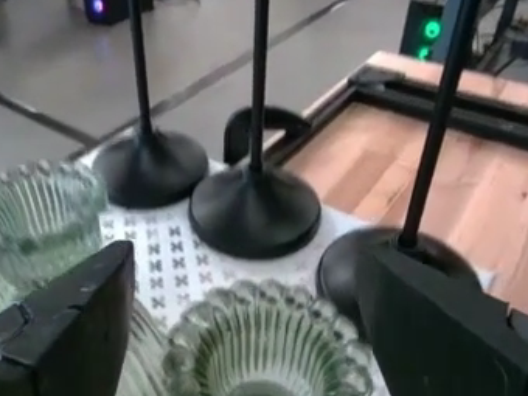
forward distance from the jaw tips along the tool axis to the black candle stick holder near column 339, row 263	110 mm
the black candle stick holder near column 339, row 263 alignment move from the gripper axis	53 mm right / 56 mm down
